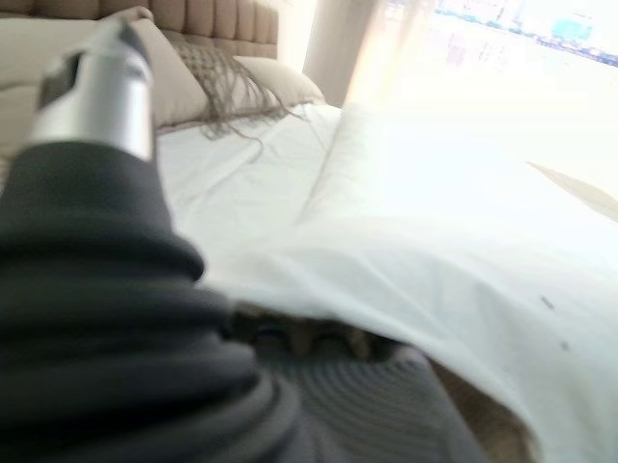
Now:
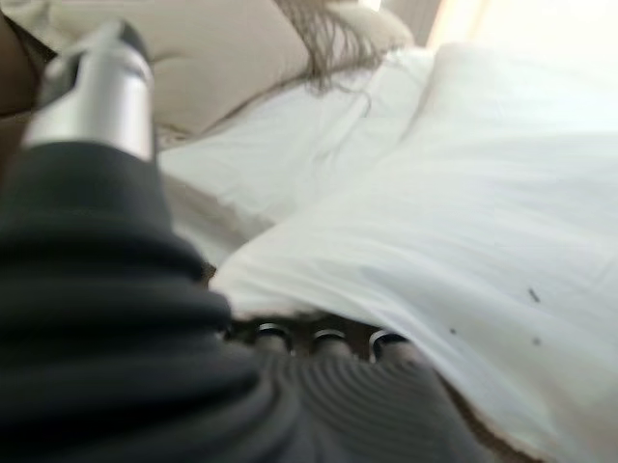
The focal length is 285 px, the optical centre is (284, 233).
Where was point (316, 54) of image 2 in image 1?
[214, 100]
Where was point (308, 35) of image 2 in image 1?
[207, 81]
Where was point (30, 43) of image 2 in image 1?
out of view
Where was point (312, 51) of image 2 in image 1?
[211, 97]
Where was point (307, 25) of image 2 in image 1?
[207, 72]
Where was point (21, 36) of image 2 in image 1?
out of view
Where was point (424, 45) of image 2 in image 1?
[343, 104]
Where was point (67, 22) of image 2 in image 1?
out of view
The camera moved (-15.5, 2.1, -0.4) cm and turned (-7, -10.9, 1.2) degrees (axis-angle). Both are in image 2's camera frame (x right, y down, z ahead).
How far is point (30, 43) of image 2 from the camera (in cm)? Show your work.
Match in image 1: out of view, so can't triangulate
Estimated depth ≈ 53.0 cm
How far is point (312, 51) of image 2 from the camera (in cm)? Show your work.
Match in image 1: (211, 97)
Lens distortion: small
Without the rotation = (211, 97) rotated by (7, 10.9, -1.2) degrees = (261, 58)
Parallax in x = 261 − 312 = -51 px
Pixels from centre = 261 − 284 = -23 px
Depth = (focal length × move right − pixels from centre × move ahead) / parallax = (285 × (-15.5) − (-23) × (-0.4)) / (-51) = (-4417.5 − 9.2) / (-51) = -4426.7 / (-51) = 86.8 cm
